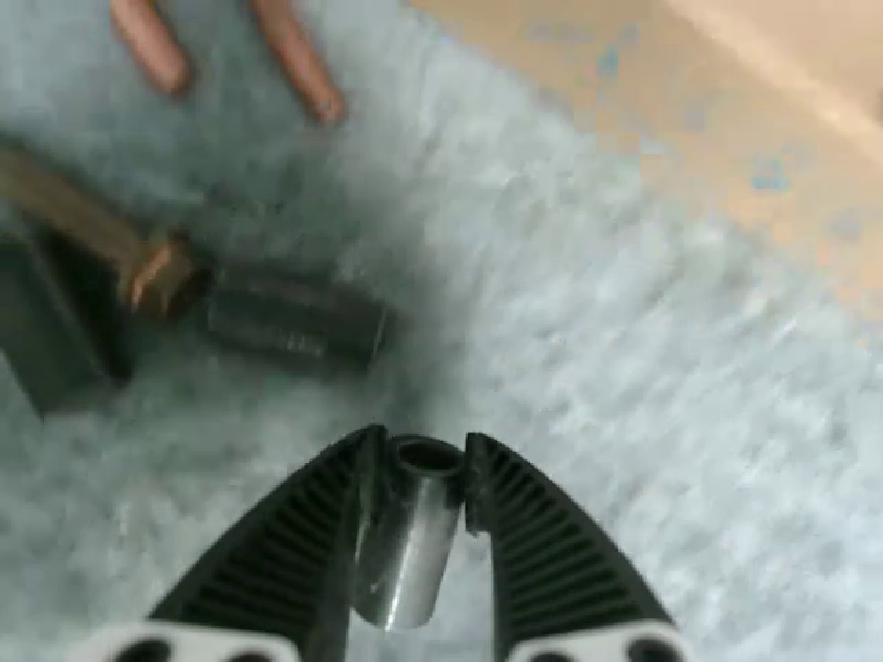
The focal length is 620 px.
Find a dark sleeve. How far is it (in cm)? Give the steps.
Location: (410, 530)
Endpoints: (383, 629), (424, 437)
Apparent span = sqrt((424 - 383)**2 + (629 - 437)**2) = 196 px
Real span ~ 3.7 cm
Distance from the camera = focal length * real span / apparent span = 620 * 3.7 / 196 = 11.7 cm
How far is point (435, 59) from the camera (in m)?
0.15
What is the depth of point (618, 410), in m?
0.16
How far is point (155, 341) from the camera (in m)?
0.13
